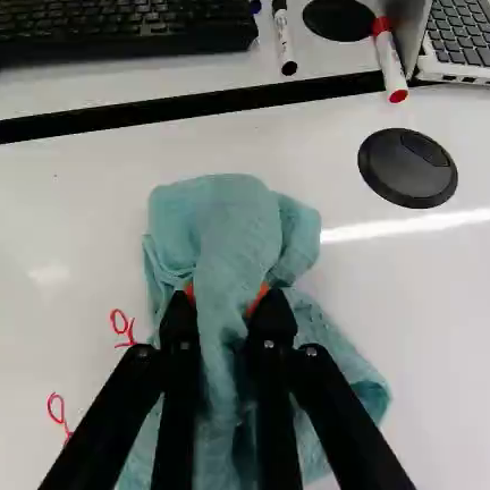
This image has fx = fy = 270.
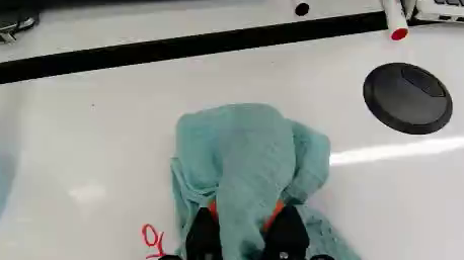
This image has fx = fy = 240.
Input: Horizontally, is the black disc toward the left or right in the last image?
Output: right
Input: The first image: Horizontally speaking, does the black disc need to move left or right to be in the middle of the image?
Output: left
